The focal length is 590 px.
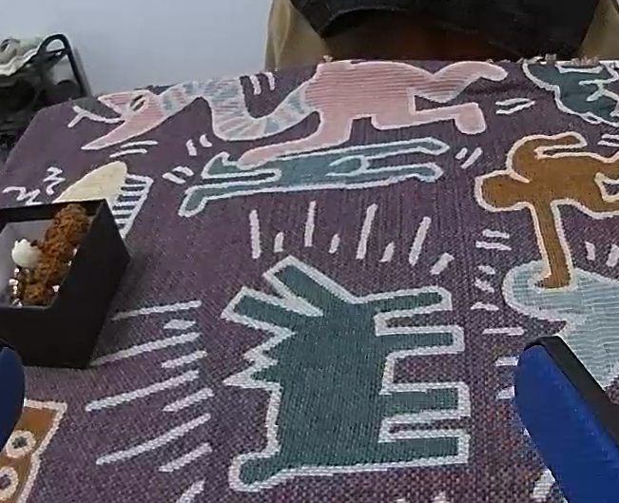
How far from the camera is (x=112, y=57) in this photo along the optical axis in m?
1.958

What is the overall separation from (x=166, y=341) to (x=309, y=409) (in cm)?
11.5

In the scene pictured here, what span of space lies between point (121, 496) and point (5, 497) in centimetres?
7.7

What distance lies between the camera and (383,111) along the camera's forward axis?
57.4cm

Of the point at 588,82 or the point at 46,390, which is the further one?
the point at 588,82

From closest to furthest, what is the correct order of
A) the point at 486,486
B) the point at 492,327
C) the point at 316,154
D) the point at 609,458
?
the point at 609,458 → the point at 486,486 → the point at 492,327 → the point at 316,154

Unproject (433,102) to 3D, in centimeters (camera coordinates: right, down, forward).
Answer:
(12.7, -14.9, 57.2)

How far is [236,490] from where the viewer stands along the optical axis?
0.297 m

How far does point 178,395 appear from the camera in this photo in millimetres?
350

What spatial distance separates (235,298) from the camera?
409 mm

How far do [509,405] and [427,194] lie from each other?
204 millimetres

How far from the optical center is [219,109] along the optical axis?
0.630m

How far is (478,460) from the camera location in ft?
0.944

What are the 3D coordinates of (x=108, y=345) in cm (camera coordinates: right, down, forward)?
(-13.8, 6.8, 38.9)

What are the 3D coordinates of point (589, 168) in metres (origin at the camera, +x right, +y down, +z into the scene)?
(0.236, -0.063, 0.451)

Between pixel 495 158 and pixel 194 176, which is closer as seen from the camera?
pixel 495 158

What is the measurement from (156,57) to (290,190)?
65.64 inches

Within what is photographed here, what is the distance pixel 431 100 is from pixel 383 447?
38.4 cm

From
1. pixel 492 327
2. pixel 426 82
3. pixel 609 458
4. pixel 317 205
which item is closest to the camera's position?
pixel 609 458

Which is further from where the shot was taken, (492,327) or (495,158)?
(495,158)

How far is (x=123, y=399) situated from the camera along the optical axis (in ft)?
1.151

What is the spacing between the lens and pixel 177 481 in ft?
0.996

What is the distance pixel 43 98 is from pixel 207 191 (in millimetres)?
1657
